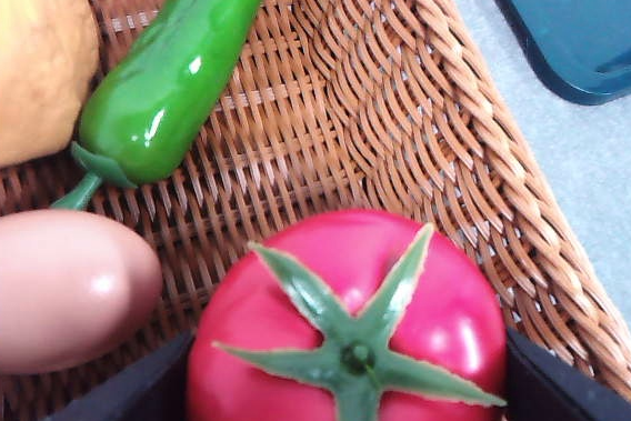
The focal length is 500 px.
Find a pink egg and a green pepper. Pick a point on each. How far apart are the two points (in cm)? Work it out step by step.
Pink egg: at (74, 280), depth ≈ 13.1 cm
Green pepper: at (143, 117), depth ≈ 15.6 cm
Gap across the image ≈ 4.8 cm
Depth gap = 15.6 - 13.1 = 2.5 cm
Straight-line distance = √(gap across the image² + depth gap²) = √(4.8² + 2.5²) = 5.4 cm
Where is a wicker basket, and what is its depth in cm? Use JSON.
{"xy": [360, 100], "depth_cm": 18.8}
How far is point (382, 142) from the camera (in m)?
0.181
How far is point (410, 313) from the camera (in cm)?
9.7
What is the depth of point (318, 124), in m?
0.201
